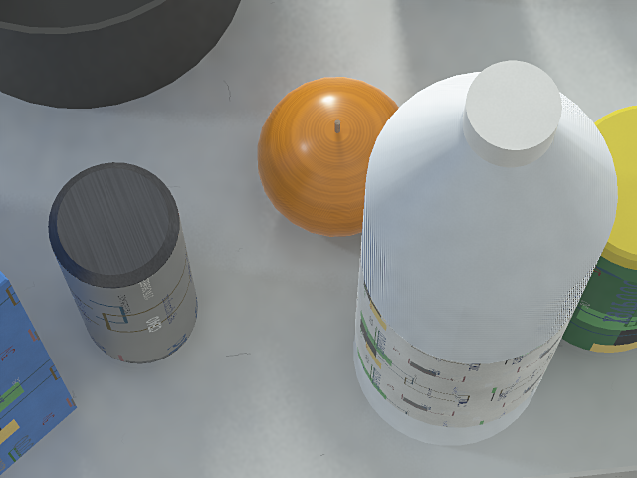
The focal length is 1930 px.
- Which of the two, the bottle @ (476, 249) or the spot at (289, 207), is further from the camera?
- The spot at (289, 207).
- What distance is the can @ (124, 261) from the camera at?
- 0.769 m.
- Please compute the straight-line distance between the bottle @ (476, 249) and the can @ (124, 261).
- 0.181 m.
